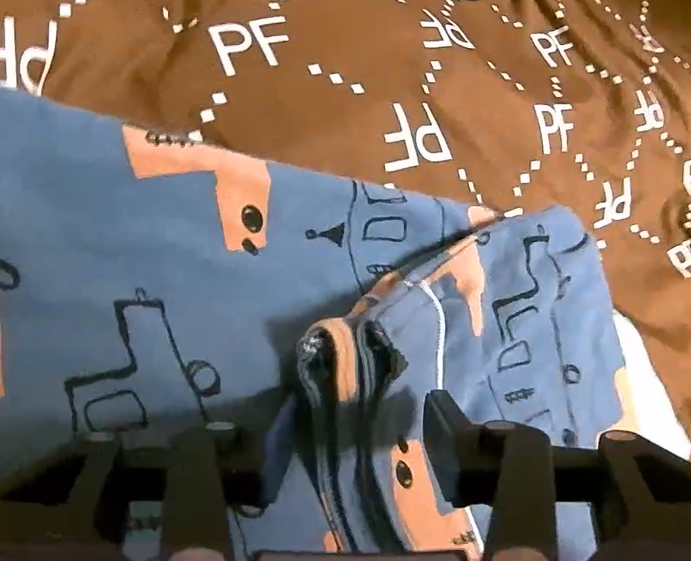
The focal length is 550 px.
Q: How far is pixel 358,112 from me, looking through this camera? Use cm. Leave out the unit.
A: 20.3
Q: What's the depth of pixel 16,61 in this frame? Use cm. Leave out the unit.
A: 14.1
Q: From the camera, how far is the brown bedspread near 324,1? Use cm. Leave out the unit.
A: 22.2
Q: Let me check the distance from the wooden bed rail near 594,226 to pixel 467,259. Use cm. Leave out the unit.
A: not in the image
